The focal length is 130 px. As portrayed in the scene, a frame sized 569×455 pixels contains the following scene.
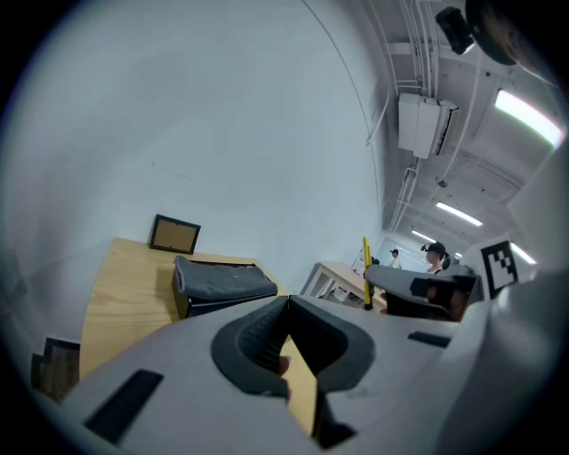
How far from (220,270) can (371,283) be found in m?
0.321

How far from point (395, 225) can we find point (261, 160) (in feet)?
18.660

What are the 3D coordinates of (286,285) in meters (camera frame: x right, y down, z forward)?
(0.010, 0.475, 1.039)

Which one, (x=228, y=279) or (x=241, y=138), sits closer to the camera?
(x=228, y=279)

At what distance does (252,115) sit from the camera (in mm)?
400

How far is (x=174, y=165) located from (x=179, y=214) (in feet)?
0.507

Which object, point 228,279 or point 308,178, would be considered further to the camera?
point 308,178

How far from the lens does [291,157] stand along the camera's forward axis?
1.944 ft

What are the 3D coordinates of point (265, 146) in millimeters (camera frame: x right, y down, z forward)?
(-80, -326, 486)

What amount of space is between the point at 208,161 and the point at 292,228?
56.0cm

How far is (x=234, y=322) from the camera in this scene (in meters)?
0.064

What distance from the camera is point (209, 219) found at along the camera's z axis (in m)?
0.449

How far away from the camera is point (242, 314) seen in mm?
74

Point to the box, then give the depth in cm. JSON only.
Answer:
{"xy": [206, 309], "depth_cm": 20.5}

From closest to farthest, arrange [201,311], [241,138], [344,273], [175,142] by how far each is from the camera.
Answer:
1. [201,311]
2. [175,142]
3. [241,138]
4. [344,273]

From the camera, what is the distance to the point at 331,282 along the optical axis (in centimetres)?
192.1

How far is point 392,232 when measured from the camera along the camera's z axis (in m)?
4.493

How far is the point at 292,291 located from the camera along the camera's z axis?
116.7cm
